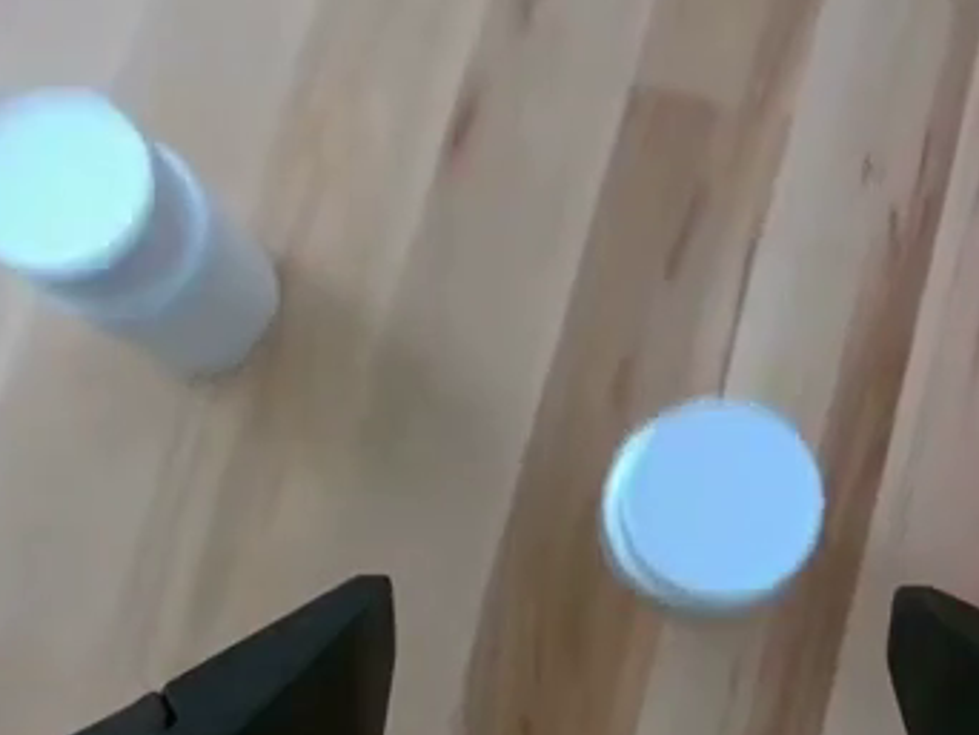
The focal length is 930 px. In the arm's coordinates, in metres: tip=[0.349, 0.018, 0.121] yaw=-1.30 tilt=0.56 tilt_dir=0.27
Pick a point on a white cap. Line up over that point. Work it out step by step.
White cap: at (717, 501)
Where the gripper would land: (619, 652)
Error right in the image ≈ 0.015 m
Error up in the image ≈ 0.024 m
Image right, in the arm's axes = (cos(yaw), sin(yaw)) = (cos(-1.30), sin(-1.30)) = (0.267, -0.964)
Image up, in the arm's axes = (-sin(yaw), cos(yaw)) = (0.964, 0.267)
Move = error right × image right + error up × image up = 0.015 × (0.267, -0.964) + 0.024 × (0.964, 0.267) = (0.027, -0.008) m
Target = tip + move = (0.349, 0.018) + (0.027, -0.008) = (0.376, 0.010) m
Distance to move = √(0.027² + (-0.008)²) = 0.028 m
Lined up before moving (within 0.02 m)? 0.028 ≥ 0.02, so no
